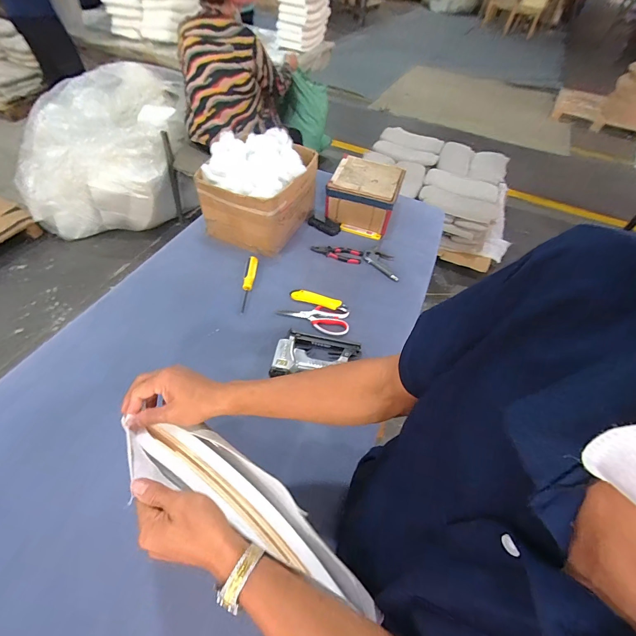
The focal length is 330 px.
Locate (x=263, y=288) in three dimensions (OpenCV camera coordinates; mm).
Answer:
(-152, -81, 904)

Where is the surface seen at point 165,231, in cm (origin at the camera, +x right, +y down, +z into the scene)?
(-101.9, -58.1, 217.3)

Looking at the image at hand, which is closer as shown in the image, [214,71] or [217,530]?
[217,530]

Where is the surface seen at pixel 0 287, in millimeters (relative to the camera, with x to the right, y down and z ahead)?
(-1786, -173, 1828)

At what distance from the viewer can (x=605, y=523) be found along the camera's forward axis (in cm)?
16.4

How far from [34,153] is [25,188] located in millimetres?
210

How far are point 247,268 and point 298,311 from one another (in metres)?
0.206

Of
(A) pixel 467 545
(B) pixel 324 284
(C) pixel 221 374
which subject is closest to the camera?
(A) pixel 467 545

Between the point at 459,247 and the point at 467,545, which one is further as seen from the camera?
the point at 459,247

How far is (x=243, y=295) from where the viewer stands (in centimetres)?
87.6

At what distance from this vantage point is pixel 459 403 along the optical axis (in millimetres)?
274

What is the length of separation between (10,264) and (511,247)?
9.871 feet

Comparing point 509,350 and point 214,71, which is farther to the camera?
point 214,71

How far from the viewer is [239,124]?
1.787 m

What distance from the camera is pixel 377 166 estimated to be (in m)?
1.065

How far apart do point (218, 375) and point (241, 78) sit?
161.7 cm

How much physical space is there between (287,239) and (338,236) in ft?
0.563

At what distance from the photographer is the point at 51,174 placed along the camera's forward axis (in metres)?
1.765

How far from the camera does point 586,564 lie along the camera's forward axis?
167mm

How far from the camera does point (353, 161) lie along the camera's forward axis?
1.077 m

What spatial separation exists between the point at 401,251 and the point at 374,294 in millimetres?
211

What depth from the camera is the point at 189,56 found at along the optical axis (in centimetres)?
163.6

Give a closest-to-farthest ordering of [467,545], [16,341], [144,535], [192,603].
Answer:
[467,545], [144,535], [192,603], [16,341]
